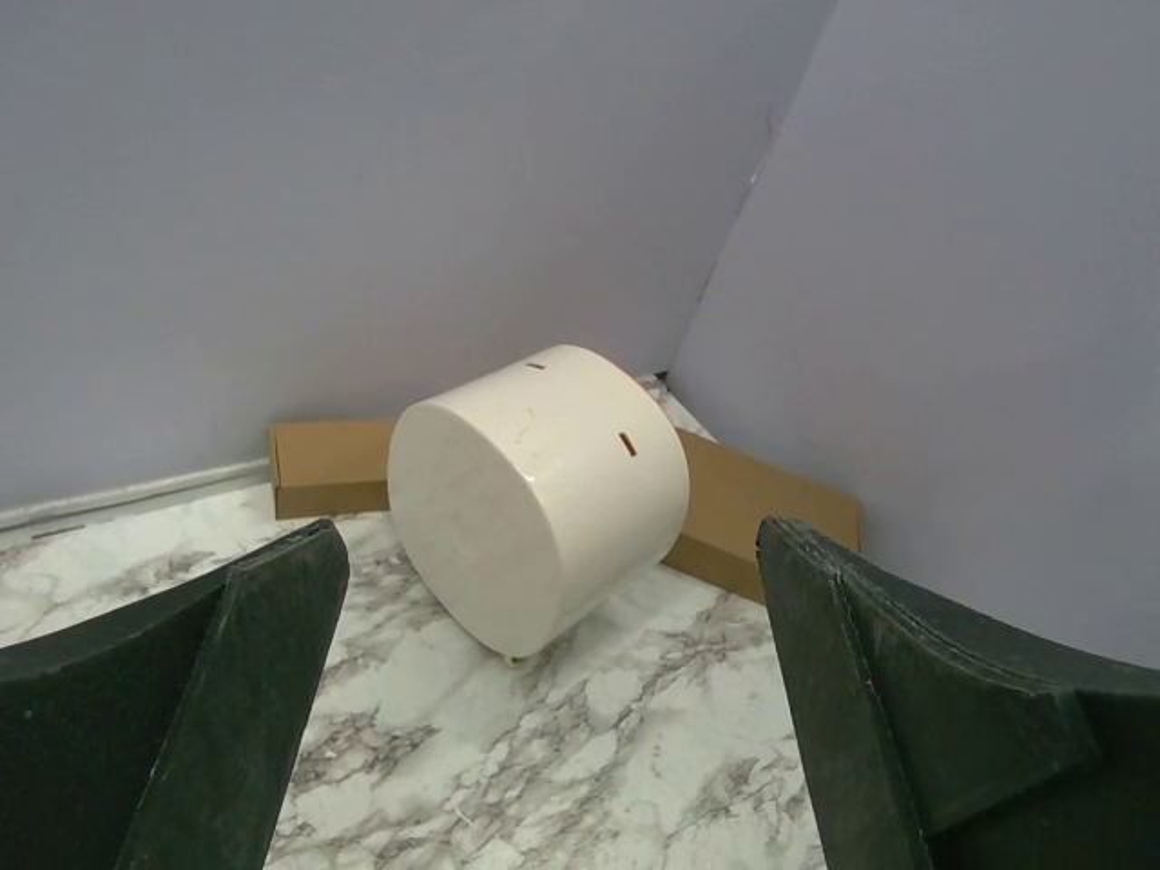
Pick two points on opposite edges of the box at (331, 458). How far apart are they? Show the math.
Real size ≈ 9.9 cm
Opposite edges: (330, 423), (333, 514)
Apparent size = √((333 - 330)² + (514 - 423)²) = 91 px
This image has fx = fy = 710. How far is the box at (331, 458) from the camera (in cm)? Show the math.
Depth = focal length × real size / apparent size = 710 × 9.9 / 91 = 77.2 cm
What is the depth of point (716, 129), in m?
0.840
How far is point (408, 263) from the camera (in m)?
0.718
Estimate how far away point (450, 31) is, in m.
0.586
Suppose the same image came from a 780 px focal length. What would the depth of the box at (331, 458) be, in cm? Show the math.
Depth = focal length × real size / apparent size = 780 × 9.9 / 91 = 84.9 cm
